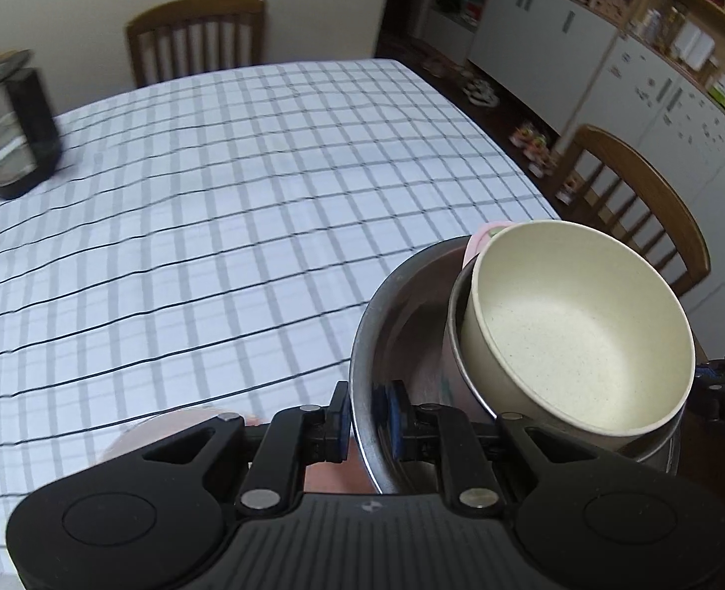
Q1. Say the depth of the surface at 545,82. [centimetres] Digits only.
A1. 175.3

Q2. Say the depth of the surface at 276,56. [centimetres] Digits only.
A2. 110.4

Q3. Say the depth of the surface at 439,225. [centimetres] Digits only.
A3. 41.1

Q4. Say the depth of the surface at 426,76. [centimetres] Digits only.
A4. 228.3

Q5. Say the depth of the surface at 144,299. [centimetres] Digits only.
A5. 30.3

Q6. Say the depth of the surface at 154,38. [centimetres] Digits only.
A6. 80.9

